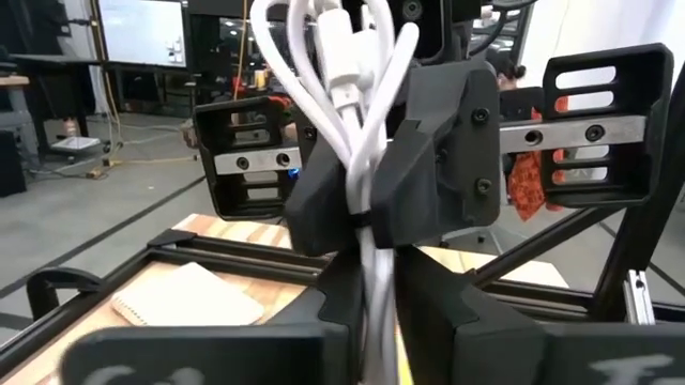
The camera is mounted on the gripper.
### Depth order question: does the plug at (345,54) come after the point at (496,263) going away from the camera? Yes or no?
No.

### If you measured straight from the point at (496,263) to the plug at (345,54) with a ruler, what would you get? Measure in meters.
0.492

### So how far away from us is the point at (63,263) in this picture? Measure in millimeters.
1924

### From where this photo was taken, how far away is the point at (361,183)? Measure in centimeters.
9.2

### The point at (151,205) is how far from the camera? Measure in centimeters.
270.3

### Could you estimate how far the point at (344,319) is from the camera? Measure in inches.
2.4

